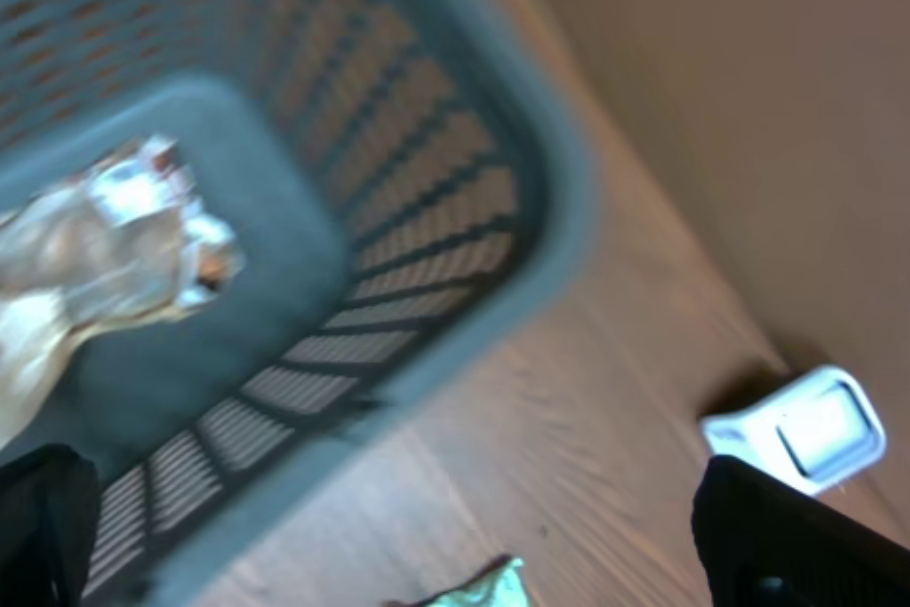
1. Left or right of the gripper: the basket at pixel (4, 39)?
Left.
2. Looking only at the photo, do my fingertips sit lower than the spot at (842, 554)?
No.
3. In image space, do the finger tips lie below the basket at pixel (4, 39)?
Yes.
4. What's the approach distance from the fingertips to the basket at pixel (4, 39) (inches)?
11 in.
